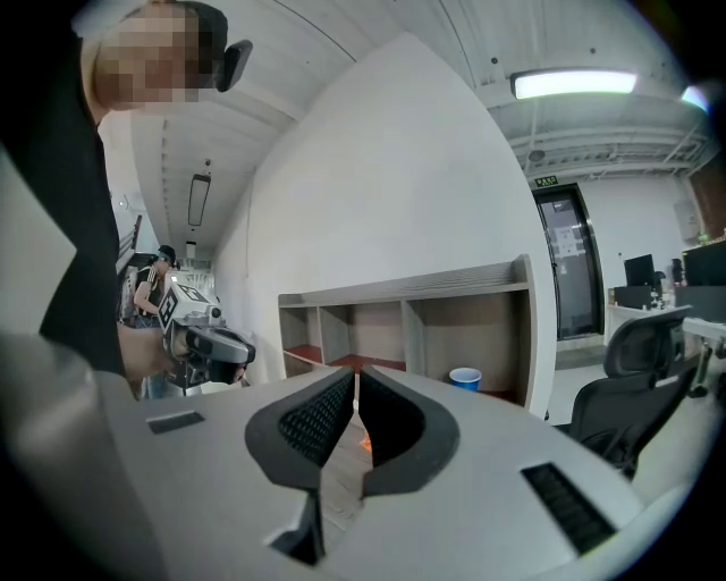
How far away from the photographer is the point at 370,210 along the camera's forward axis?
59.7cm

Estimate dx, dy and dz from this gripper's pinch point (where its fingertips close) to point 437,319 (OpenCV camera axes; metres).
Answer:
(0.225, 0.039, 0.353)

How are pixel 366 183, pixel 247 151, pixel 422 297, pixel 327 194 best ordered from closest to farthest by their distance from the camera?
pixel 422 297 → pixel 366 183 → pixel 327 194 → pixel 247 151

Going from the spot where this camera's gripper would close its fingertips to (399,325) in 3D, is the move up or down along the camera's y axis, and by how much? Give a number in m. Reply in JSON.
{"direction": "down", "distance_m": 0.067}

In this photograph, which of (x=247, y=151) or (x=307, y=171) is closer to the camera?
(x=307, y=171)

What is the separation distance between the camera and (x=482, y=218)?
373mm

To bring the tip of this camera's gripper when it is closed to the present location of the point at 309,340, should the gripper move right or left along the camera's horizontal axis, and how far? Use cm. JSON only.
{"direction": "left", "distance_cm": 25.4}

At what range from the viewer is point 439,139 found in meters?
0.423

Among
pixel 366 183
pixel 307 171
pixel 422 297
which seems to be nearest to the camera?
pixel 422 297

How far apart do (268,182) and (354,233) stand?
127.1 cm

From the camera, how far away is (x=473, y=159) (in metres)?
0.369

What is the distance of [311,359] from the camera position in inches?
23.68

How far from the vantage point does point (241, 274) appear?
1686 millimetres

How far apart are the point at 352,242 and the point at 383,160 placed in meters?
0.340

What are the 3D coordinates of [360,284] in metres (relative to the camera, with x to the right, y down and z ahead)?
(-0.003, -0.012, 0.626)

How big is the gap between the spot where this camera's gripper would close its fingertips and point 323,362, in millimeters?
503

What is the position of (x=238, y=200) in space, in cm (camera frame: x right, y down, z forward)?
(-181.5, -129.6, 206.2)

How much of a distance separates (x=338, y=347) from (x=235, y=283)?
197.5cm

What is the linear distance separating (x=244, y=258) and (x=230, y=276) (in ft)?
2.569

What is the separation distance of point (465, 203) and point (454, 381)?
46.8 centimetres

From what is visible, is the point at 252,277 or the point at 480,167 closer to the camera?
the point at 480,167

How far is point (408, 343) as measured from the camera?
371 mm

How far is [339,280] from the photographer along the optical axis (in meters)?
0.692

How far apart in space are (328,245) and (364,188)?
283mm

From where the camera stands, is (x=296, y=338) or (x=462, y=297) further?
(x=296, y=338)

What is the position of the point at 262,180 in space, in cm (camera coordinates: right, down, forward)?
(-97.3, -105.4, 139.5)

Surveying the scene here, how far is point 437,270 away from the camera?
455 mm
